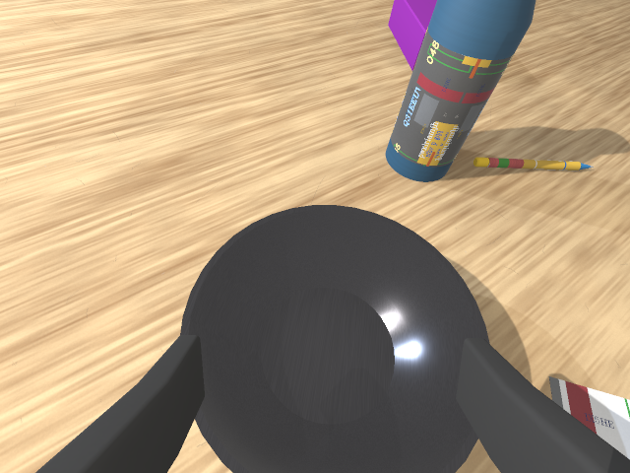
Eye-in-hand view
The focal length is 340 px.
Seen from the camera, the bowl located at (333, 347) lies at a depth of 6.5 in.
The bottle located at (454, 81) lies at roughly 7.3 in from the camera.
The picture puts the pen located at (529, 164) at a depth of 10.3 in.
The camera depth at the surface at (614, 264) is 8.6 in.
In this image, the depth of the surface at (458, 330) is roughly 5.9 in.
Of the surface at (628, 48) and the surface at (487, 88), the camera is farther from the surface at (628, 48).
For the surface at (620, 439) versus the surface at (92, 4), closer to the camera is the surface at (620, 439).
